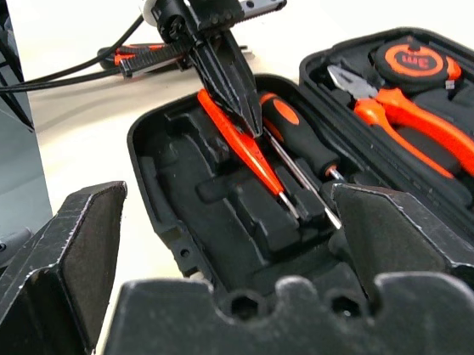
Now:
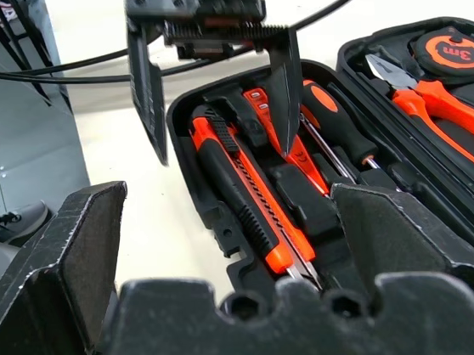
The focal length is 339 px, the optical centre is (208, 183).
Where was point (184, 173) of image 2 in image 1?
[142, 193]
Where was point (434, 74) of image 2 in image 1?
[394, 82]
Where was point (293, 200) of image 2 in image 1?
[254, 216]
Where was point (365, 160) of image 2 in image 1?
[328, 170]
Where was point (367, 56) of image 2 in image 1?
[329, 67]
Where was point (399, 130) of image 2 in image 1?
[361, 139]
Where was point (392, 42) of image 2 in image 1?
[353, 53]
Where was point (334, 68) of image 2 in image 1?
[296, 81]
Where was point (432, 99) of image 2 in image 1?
[392, 107]
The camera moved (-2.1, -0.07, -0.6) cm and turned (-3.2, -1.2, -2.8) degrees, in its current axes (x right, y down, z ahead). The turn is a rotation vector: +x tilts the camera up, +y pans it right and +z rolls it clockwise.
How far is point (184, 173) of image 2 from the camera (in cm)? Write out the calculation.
Same point in image 1: (142, 193)
Lens distortion: small
Without the rotation = (142, 193) rotated by (3.2, 1.2, 2.8) degrees = (149, 171)
Parallax in x = 149 - 184 = -35 px
Pixels from centre = 149 - 208 = -59 px
Depth = (focal length * move right - pixels from centre * move ahead) / parallax = (339 * (-2.1) - (-59) * (-0.6)) / (-35) = (-711.9 - 35.4) / (-35) = -747.3 / (-35) = 21.4 cm
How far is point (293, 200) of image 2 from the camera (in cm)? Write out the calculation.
Same point in image 1: (254, 216)
Lens distortion: small
Without the rotation = (254, 216) rotated by (3.2, 1.2, 2.8) degrees = (260, 199)
Parallax in x = 260 - 293 = -33 px
Pixels from centre = 260 - 208 = 52 px
Depth = (focal length * move right - pixels from centre * move ahead) / parallax = (339 * (-2.1) - 52 * (-0.6)) / (-33) = (-711.9 - (-31.2)) / (-33) = -680.7 / (-33) = 20.6 cm
